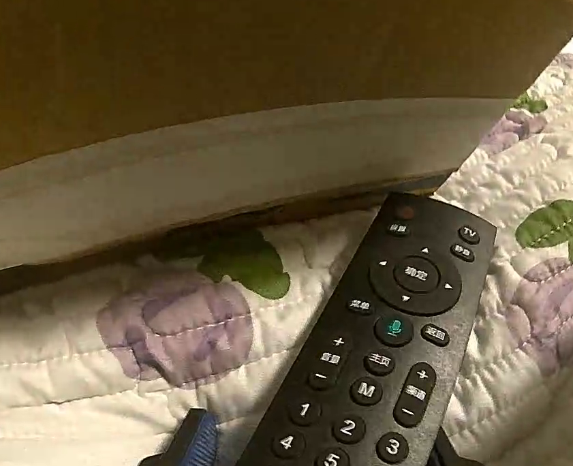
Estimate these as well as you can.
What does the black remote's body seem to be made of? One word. Plastic
Compute the depth of the spot at pixel (407, 329) in camera coordinates. I need it in mm. Tell me briefly. Depth: 96 mm.
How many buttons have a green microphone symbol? There is one button with a green microphone symbol.
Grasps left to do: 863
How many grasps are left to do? There are 863 grasps left to do.
From where this photo was taken, how far away is the spot at pixel (135, 411) in mm? Answer in a sentence. I'd say 101 mm.
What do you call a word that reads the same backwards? A palindrome
Let me know the depth of the black remote control at (349, 428). I need it in mm. Answer in a sentence. It's roughly 82 mm from the lens.
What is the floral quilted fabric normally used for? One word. Bedding
